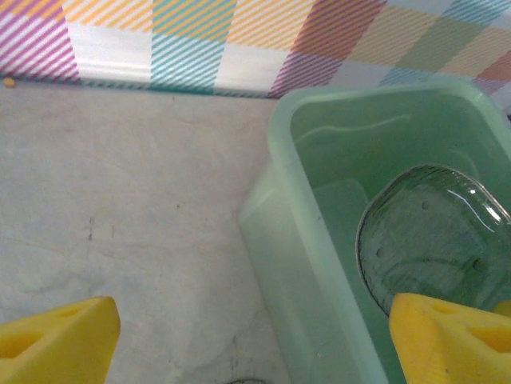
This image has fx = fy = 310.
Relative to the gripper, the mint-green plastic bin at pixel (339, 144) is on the right.
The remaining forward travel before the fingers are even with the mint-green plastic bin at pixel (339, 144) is 24.8 centimetres.
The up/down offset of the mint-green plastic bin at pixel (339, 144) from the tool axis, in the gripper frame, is 2.6 centimetres down.
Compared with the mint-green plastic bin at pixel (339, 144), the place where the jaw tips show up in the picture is lower.
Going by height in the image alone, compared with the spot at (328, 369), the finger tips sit higher.
